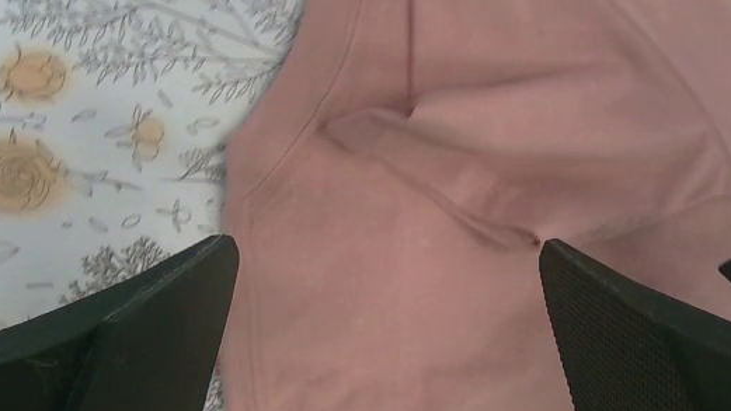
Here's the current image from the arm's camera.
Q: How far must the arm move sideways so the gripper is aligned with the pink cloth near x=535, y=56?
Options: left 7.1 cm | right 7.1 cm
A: right 7.1 cm
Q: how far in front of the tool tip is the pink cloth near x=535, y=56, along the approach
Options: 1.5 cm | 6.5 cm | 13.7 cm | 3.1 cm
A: 13.7 cm
